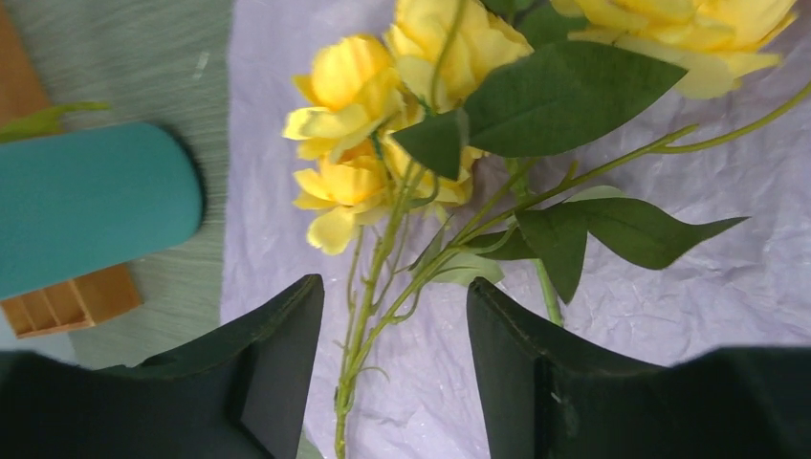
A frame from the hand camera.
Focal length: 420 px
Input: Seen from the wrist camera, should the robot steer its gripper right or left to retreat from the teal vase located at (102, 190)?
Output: Right
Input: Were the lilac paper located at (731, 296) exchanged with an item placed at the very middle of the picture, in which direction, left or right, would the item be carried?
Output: Right
